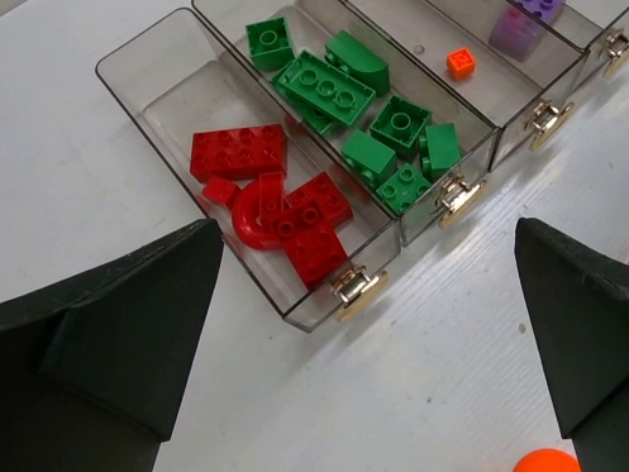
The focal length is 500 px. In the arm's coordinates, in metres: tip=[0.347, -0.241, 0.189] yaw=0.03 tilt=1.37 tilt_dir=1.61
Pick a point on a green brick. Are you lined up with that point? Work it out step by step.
Green brick: at (400, 123)
Where the gripper would land, going straight down: (397, 331)
Error right in the picture: about 0.007 m
Error up in the picture: about 0.136 m
Picture right, in the arm's axes = (cos(yaw), sin(yaw)) = (cos(0.03), sin(0.03)) = (1.000, 0.030)
Picture up, in the arm's axes = (-sin(yaw), cos(yaw)) = (-0.030, 1.000)
Move = error right * picture right + error up * picture up = 0.007 * (1.000, 0.030) + 0.136 * (-0.030, 1.000) = (0.003, 0.136) m
New position = tip + move = (0.347, -0.241) + (0.003, 0.136) = (0.350, -0.105) m
Length of the move = sqrt(0.003^2 + 0.136^2) = 0.136 m
Lined up (within 0.02 m)? 0.136 >= 0.02, so no
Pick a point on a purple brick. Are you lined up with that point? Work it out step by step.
Purple brick: at (515, 34)
Where the gripper would land, going straight down: (397, 331)
Error right in the picture: about 0.091 m
Error up in the picture: about 0.193 m
Picture right, in the arm's axes = (cos(yaw), sin(yaw)) = (cos(0.03), sin(0.03)) = (1.000, 0.030)
Picture up, in the arm's axes = (-sin(yaw), cos(yaw)) = (-0.030, 1.000)
Move = error right * picture right + error up * picture up = 0.091 * (1.000, 0.030) + 0.193 * (-0.030, 1.000) = (0.085, 0.196) m
New position = tip + move = (0.347, -0.241) + (0.085, 0.196) = (0.432, -0.045) m
Length of the move = sqrt(0.085^2 + 0.196^2) = 0.214 m
Lined up (within 0.02 m)? 0.214 >= 0.02, so no
